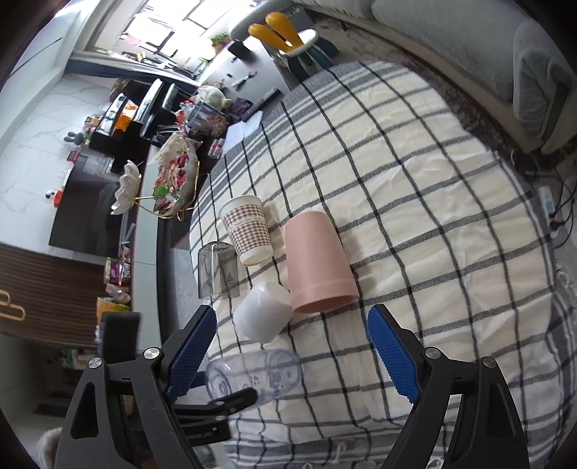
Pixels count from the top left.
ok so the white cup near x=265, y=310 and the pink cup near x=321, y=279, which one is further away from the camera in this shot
the white cup

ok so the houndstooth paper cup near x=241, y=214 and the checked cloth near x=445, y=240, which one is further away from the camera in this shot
the houndstooth paper cup

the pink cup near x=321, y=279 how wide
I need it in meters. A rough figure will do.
0.06 m

